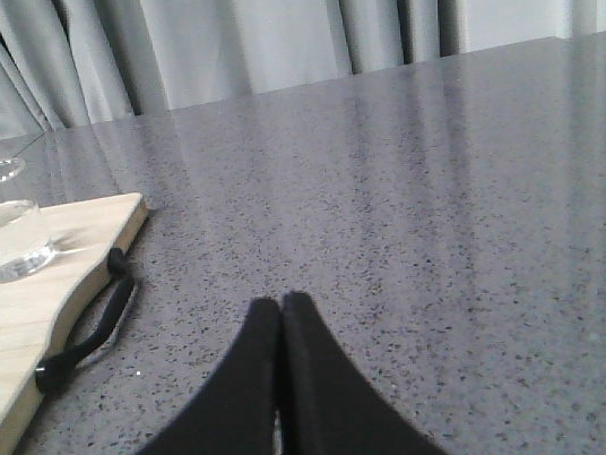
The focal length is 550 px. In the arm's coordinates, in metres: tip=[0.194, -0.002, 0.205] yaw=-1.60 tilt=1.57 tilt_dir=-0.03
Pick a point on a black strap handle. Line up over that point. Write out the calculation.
Black strap handle: at (53, 369)
Where the gripper would land: below the image
Offset right in the image ≈ -0.120 m
Offset up in the image ≈ 0.107 m
Image right, in the arm's axes = (cos(yaw), sin(yaw)) = (cos(-1.60), sin(-1.60)) = (-0.029, -1.000)
Image up, in the arm's axes = (-sin(yaw), cos(yaw)) = (1.000, -0.029)
Move = offset right * image right + offset up * image up = -0.120 * (-0.029, -1.000) + 0.107 * (1.000, -0.029) = (0.110, 0.117) m
New position = tip + move = (0.194, -0.002) + (0.110, 0.117) = (0.304, 0.115) m
Distance to move = sqrt(0.110^2 + 0.117^2) = 0.161 m
Lined up already (within 0.02 m)? 0.161 >= 0.02, so no
